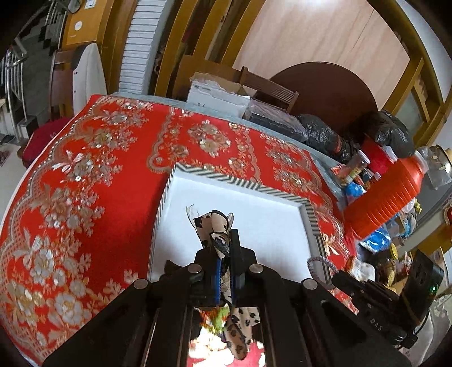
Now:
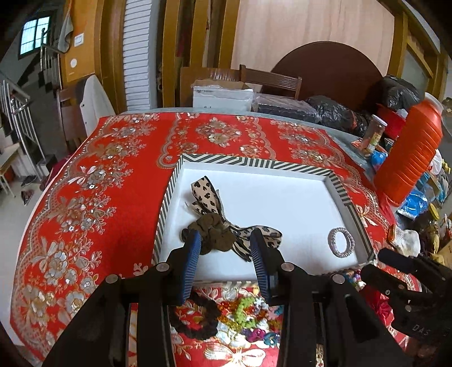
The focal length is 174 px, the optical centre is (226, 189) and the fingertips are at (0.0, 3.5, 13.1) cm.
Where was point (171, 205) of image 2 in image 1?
[162, 216]
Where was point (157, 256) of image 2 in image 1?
[150, 265]
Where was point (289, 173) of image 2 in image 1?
[270, 196]
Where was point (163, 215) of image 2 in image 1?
[156, 228]
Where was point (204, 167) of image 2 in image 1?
[194, 178]
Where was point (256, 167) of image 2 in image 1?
[242, 187]
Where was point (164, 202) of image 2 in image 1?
[158, 216]
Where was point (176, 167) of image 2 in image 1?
[169, 176]
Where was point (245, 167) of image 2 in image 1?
[233, 185]
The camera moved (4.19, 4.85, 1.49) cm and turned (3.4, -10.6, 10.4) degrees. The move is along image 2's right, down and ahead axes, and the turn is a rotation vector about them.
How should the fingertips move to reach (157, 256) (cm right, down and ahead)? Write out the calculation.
Match in image 1: (150, 265)
Lens distortion: large, but it mostly cancels out here
With the camera's turn undone = (150, 265) rotated by (-3.4, 10.6, -10.4) degrees = (199, 283)
Shift in x = 199 − 157 = 42 px
Pixels from centre = 199 − 226 = -27 px
Depth = (focal length × move right − pixels from centre × move ahead) / shift = (174 × 4.19 − (-27) × 1.49) / 42 = (729.06 − (-40.23)) / 42 = 769.29 / 42 = 18.3 cm
Right of the camera ≈ -8.1 cm
Down from the camera ≈ 7.8 cm
From the fingertips = (right, down, depth) − fingertips = (-8.1, 7.8, 18.3) − (0.0, 3.5, 13.1) = (-8.1, 4.3, 5.2) cm
Between the fingers? no
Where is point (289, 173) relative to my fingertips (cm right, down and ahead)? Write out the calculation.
Match in image 1: (270, 196)
Lens distortion: too large to triangulate
Depth ≈ 35.0 cm
Right of the camera ≈ 13.4 cm
Down from the camera ≈ -3.5 cm
From the fingertips = (right, down, depth) − fingertips = (13.4, -3.5, 35.0) − (0.0, 3.5, 13.1) = (13.4, -7.0, 21.9) cm
Between the fingers? no
